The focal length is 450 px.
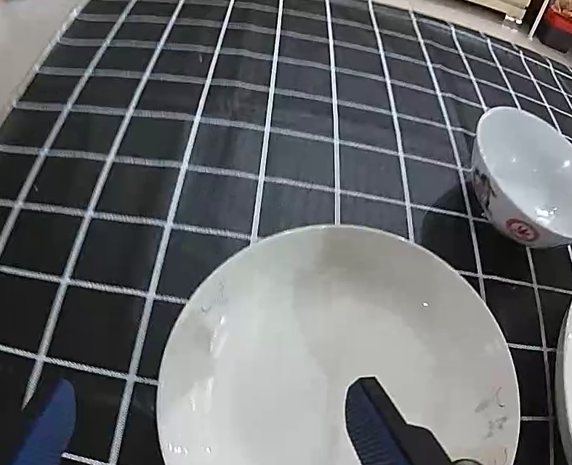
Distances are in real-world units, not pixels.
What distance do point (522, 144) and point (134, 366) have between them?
307 mm

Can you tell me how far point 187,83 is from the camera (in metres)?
0.330

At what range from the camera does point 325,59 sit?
0.378 meters

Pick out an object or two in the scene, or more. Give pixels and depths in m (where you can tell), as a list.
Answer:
- large white bowl (534, 181): 0.309 m
- plain white plate (336, 399)
- table (200, 152): 0.291 m

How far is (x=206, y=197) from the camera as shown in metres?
0.271

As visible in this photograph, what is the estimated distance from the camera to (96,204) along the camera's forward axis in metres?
0.255

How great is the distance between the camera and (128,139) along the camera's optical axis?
0.947 ft

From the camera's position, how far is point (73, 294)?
221mm

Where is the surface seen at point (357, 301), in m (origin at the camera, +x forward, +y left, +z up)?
(0.232, -0.038, -0.036)

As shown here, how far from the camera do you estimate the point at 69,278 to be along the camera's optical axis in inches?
8.87

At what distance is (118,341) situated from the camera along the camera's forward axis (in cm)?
21.2

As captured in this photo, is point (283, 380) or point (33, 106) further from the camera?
point (33, 106)

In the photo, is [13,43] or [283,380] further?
[13,43]

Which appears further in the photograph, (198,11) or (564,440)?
(198,11)

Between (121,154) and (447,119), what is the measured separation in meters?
0.266

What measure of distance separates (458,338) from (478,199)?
107 millimetres

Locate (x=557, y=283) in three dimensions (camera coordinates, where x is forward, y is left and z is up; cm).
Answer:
(28.6, -20.4, -3.3)
